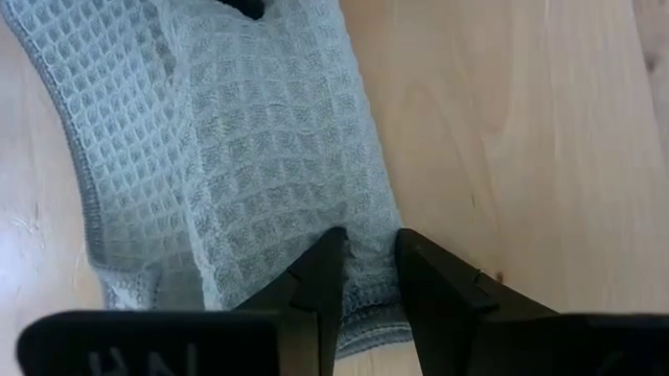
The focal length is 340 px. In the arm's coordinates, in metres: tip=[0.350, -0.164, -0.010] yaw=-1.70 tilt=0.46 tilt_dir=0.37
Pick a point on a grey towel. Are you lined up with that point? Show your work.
Grey towel: at (210, 99)
Spot straight below the gripper: (368, 250)
Error right in the image ≈ -0.045 m
Error up in the image ≈ 0.047 m
Image right, in the arm's axes = (cos(yaw), sin(yaw)) = (cos(-1.70), sin(-1.70)) = (-0.129, -0.992)
Image up, in the arm's axes = (-sin(yaw), cos(yaw)) = (0.992, -0.129)
Move = error right * image right + error up * image up = -0.045 * (-0.129, -0.992) + 0.047 * (0.992, -0.129) = (0.052, 0.039) m
Goal = tip + move = (0.350, -0.164) + (0.052, 0.039) = (0.402, -0.125) m
Distance to move = sqrt(0.052^2 + 0.039^2) = 0.065 m
Lined up (within 0.02 m)? 0.065 >= 0.02, so no
